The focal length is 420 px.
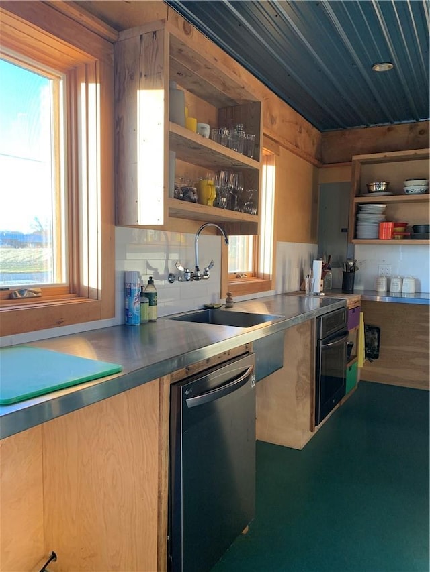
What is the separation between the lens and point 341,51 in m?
2.66

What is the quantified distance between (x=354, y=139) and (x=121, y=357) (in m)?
3.78

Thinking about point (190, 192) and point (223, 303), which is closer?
point (190, 192)

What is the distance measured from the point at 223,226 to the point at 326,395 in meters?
1.41

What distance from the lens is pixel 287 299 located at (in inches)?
130

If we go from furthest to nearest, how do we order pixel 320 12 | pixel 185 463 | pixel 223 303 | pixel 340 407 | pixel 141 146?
1. pixel 340 407
2. pixel 223 303
3. pixel 320 12
4. pixel 141 146
5. pixel 185 463

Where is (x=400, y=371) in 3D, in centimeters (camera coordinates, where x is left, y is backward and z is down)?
(-184, -416, 85)

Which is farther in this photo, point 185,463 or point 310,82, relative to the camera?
point 310,82

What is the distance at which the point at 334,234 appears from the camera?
4.48 m

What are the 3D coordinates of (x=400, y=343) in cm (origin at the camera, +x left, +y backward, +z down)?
(-183, -414, 57)

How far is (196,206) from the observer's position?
2051 millimetres

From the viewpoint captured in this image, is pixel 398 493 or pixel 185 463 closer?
pixel 185 463

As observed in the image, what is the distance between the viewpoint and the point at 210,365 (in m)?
1.65

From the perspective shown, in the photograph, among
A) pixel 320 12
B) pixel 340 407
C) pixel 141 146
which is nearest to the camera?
pixel 141 146

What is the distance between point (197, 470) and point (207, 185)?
1.42 metres

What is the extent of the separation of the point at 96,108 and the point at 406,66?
223 cm

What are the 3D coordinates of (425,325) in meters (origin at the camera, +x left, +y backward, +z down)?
(-2.02, -4.04, 0.38)

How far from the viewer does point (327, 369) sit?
2998 millimetres

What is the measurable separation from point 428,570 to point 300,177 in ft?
10.5

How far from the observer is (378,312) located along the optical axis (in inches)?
167

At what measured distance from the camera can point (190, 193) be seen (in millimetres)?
2146

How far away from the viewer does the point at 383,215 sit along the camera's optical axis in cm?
405

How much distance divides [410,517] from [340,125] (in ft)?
11.4
